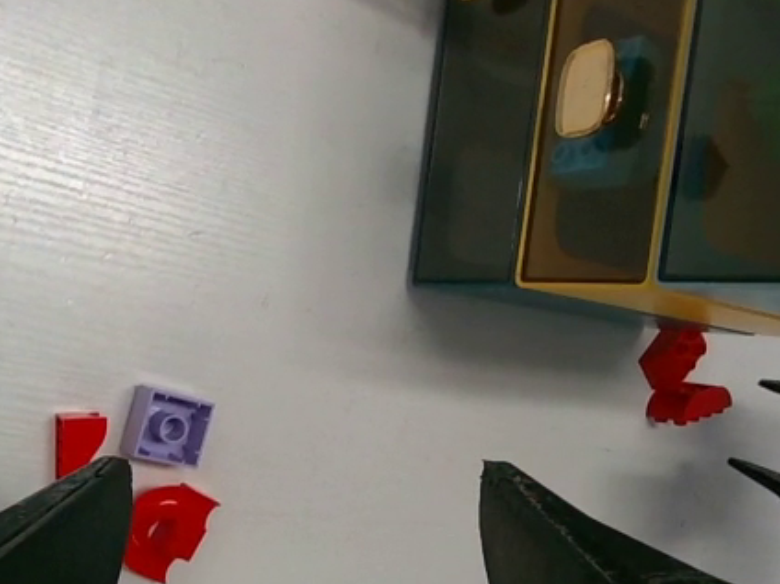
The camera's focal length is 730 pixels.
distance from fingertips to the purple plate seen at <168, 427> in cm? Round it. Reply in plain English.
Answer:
About 20cm straight-line.
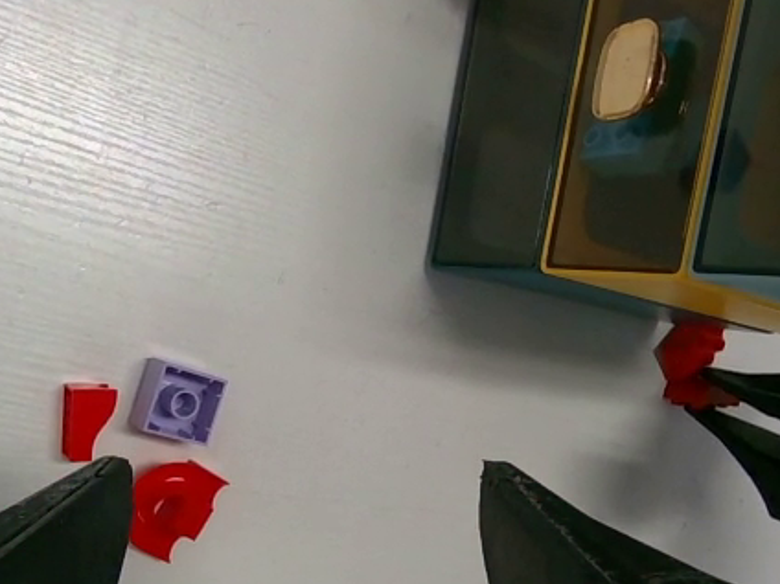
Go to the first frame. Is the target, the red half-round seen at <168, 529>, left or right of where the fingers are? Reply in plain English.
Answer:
For the red half-round seen at <168, 529>, it's left.
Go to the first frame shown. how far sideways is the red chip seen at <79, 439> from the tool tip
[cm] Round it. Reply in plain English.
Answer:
That's 10cm left.
